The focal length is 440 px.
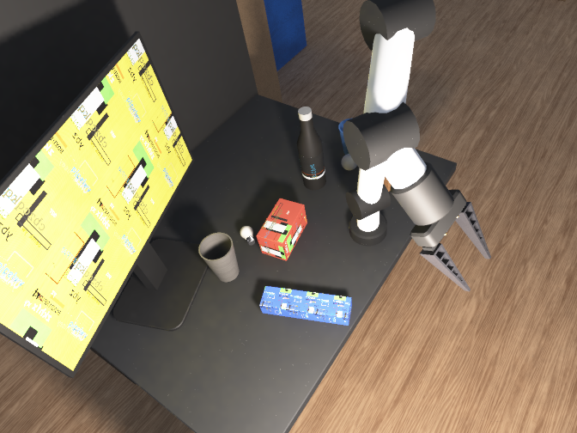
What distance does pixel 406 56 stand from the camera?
535 millimetres

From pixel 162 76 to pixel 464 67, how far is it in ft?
6.182

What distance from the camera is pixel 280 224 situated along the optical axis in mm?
984

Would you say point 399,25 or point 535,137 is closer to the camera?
point 399,25

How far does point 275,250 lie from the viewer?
98.8cm

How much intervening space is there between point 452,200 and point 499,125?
175.1 cm

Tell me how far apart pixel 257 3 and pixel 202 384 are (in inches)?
65.02

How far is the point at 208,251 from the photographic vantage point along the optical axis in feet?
3.167

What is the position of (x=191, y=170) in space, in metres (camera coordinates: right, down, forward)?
(-0.271, -0.129, 1.244)

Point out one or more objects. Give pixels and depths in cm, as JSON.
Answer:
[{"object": "box", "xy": [306, 305], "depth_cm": 88.5}, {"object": "monitor", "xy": [81, 223], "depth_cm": 73.7}, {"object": "bulb", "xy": [247, 234], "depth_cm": 103.7}]

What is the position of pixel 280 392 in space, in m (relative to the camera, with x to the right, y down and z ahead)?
(-0.015, 0.330, 0.821)

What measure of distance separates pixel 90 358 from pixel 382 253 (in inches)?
47.27

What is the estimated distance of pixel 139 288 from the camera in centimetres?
100.6

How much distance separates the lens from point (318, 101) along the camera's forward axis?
7.795ft

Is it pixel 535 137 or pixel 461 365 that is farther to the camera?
pixel 535 137

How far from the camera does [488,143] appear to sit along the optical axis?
6.547 feet

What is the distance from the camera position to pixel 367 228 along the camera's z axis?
0.972 meters
